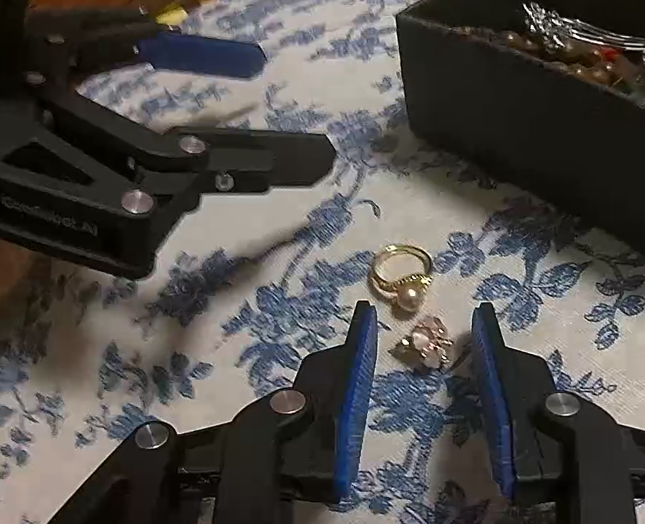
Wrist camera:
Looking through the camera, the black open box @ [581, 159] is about 4.6 inches away.
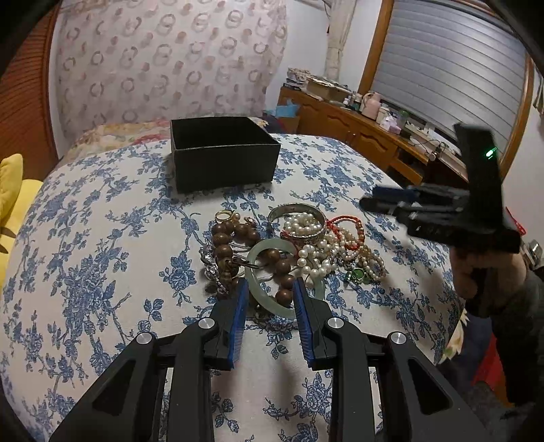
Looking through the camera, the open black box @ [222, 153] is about 8.5 inches away.
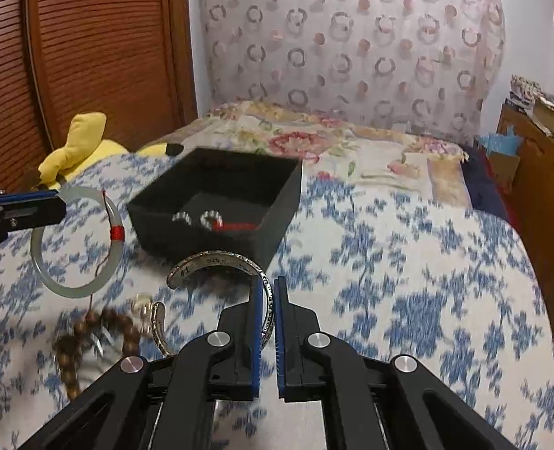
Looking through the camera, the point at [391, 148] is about 44.0 inches away.
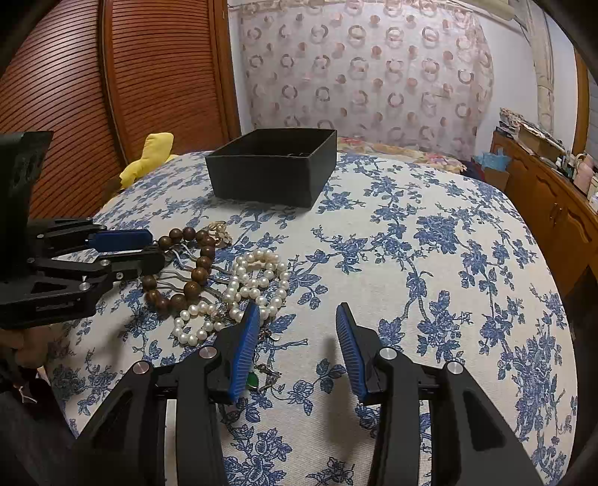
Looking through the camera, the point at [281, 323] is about 5.7 inches away.
